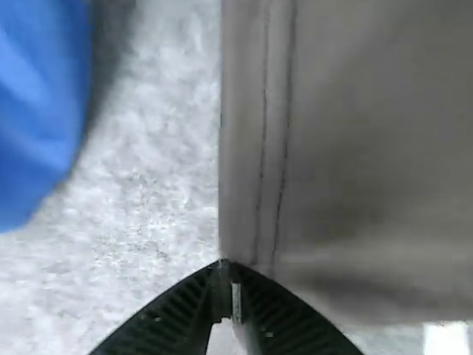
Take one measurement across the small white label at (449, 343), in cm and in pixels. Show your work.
True size ≈ 2.0 cm
Opposite edges: (423, 343), (469, 343)
Size in the image = 469 - 423 = 46 px
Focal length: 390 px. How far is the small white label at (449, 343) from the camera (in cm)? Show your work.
Distance from the camera = focal length * true size / size in the image = 390 * 2.0 / 46 = 17.0 cm
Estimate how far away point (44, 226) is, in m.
0.132
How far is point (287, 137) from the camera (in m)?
0.113
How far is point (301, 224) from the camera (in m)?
0.127
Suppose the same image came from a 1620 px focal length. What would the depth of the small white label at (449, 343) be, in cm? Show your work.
Distance from the camera = focal length * true size / size in the image = 1620 * 2.0 / 46 = 70.4 cm
